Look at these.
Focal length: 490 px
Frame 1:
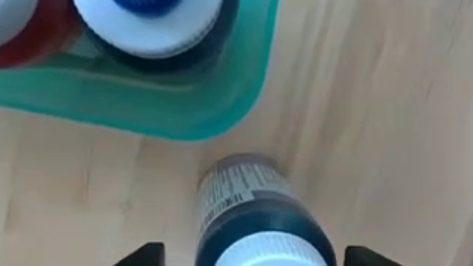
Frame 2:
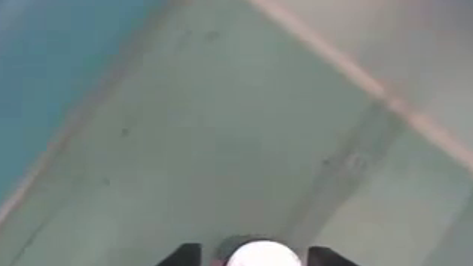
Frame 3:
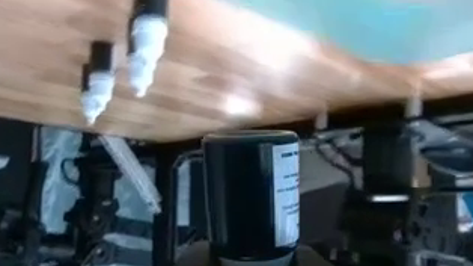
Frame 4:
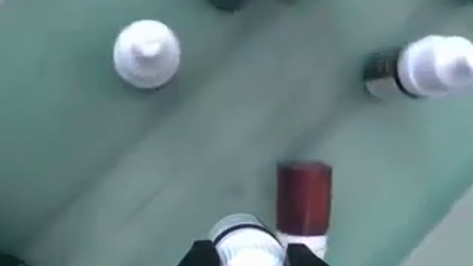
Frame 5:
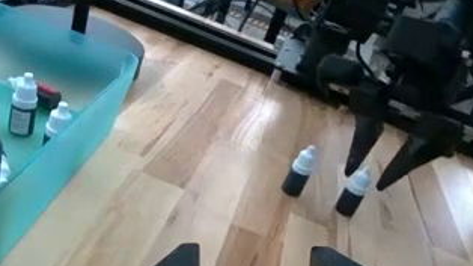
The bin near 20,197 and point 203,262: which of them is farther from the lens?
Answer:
point 203,262
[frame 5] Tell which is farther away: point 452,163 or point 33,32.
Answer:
point 452,163
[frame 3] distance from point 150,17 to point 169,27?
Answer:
75 mm
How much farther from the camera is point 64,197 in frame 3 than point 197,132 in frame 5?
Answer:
474 mm
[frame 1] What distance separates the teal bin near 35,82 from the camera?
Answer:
178 mm
